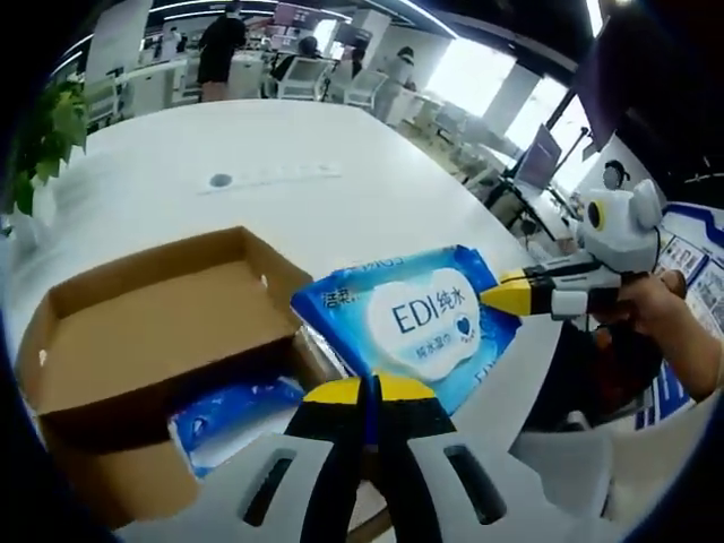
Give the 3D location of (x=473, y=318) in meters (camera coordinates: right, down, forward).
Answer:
(0.083, 0.040, 0.178)

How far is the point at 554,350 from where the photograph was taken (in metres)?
0.390

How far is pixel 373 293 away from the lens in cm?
13.8

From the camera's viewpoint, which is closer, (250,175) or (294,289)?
(294,289)

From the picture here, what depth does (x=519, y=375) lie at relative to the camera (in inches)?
12.37

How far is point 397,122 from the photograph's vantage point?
11.768 ft

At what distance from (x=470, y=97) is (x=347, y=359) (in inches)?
209.46

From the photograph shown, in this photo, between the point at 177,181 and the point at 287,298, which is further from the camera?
the point at 177,181

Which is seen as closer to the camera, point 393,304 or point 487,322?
point 393,304

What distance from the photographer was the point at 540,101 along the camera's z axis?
9.020 ft

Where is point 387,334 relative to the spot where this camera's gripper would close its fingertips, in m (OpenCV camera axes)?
(0.012, -0.015, 0.004)

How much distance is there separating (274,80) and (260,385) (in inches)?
107.71

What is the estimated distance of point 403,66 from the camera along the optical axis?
240.0 centimetres

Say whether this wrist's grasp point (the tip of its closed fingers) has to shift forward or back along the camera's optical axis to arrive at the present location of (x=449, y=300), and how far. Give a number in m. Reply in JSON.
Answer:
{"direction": "forward", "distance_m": 0.049}

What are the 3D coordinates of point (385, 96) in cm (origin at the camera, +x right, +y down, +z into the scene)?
(20.2, -245.3, 275.6)

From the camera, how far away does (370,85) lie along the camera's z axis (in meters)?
2.324

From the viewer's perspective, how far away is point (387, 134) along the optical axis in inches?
31.27

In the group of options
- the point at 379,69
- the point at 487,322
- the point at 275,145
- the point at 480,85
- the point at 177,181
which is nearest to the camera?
the point at 487,322

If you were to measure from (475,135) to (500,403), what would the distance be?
468.9 cm

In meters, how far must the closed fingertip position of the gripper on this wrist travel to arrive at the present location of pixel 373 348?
0.011

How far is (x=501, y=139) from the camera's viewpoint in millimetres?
3518

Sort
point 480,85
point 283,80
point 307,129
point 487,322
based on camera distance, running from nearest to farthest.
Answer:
point 487,322, point 307,129, point 283,80, point 480,85

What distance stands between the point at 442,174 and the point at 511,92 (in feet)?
14.999

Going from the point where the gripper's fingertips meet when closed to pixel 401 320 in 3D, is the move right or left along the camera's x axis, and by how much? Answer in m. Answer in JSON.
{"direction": "right", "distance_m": 0.020}

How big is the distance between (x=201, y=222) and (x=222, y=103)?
2.160 ft

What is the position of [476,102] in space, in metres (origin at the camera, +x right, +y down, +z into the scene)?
(2.104, -3.320, 3.558)

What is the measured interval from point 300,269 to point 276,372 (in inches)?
3.34
